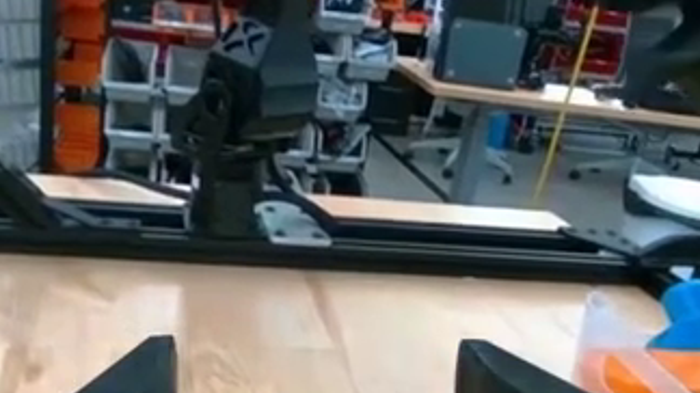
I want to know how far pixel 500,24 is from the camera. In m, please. 2.240 m.
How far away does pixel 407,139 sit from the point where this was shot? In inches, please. That's 159.9 in.
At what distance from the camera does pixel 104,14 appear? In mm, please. 2233 mm from the camera.
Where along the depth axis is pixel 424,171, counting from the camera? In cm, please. I'd say 375.0 cm.
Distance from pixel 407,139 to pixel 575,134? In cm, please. ~137.5 cm
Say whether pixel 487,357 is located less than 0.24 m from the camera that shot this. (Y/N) Y.
